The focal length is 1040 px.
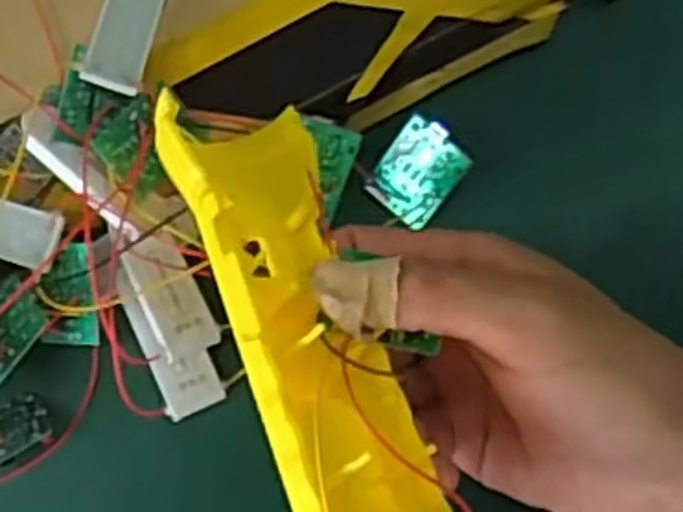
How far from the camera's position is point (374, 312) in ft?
0.894

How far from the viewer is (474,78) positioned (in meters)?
0.379

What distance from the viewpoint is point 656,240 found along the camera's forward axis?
1.207 feet

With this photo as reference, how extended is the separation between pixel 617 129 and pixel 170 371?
17.9 centimetres

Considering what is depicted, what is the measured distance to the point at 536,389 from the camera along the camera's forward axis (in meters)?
0.270

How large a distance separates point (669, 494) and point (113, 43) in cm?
22.7

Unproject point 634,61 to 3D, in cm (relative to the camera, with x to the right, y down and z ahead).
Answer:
(10.2, -6.8, 37.2)

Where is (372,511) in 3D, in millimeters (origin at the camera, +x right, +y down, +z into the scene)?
(8, 66, 270)

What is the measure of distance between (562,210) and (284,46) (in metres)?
0.115

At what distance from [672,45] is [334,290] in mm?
173

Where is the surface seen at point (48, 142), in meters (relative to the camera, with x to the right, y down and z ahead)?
(-0.100, -0.038, 0.347)

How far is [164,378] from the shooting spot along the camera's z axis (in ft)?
1.173

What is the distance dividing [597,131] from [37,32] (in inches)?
8.08

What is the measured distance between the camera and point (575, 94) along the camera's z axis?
376 millimetres

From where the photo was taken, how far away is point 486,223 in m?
0.376

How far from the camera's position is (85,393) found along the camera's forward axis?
1.213 feet

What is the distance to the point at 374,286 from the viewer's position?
10.74 inches
